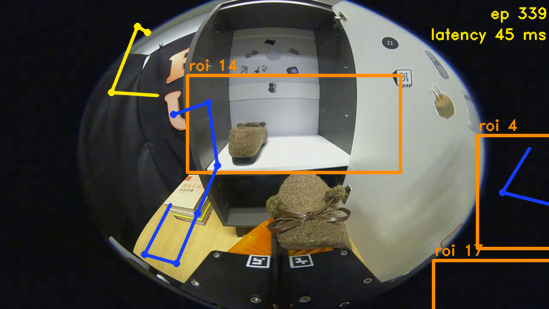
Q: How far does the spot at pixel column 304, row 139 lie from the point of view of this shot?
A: I'd estimate 46.8 cm.
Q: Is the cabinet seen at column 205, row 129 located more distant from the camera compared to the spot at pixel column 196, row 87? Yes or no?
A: Yes
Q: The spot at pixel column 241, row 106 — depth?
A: 46.7 cm, roughly.
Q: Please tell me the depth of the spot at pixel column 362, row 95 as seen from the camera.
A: The camera is 22.0 cm from the spot at pixel column 362, row 95.
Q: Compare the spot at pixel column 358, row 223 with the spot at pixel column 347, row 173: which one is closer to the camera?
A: I'd say the spot at pixel column 358, row 223.
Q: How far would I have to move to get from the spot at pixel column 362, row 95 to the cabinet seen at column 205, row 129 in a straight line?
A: Roughly 34.6 cm.
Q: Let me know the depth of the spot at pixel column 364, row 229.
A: Its depth is about 22.4 cm.
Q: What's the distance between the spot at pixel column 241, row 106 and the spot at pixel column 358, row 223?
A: Best guess: 54.8 cm.
